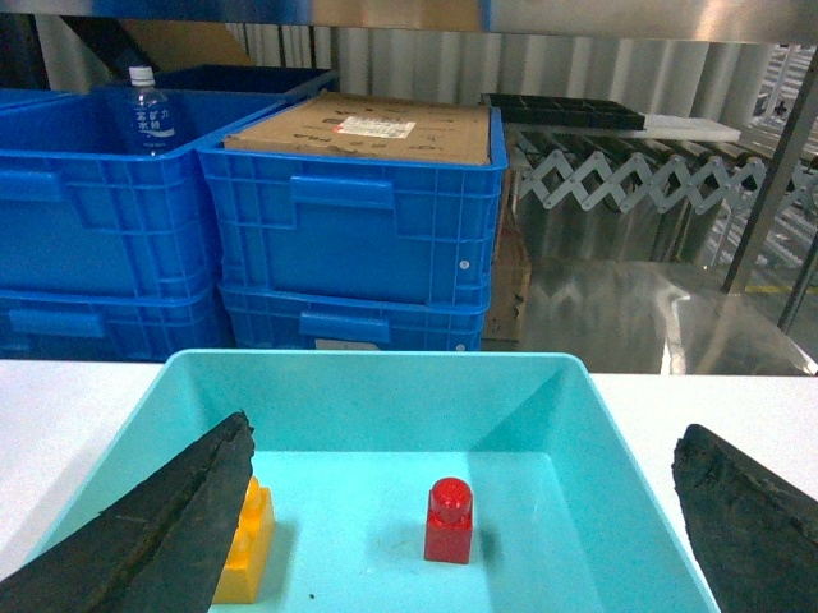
Is the yellow-orange brick to the gripper's left or to its right?
left

gripper to the blue box: go left or go right?
left

whats the distance gripper tips -> the red block
Answer in inches. A rough figure will do. Digits only.
10

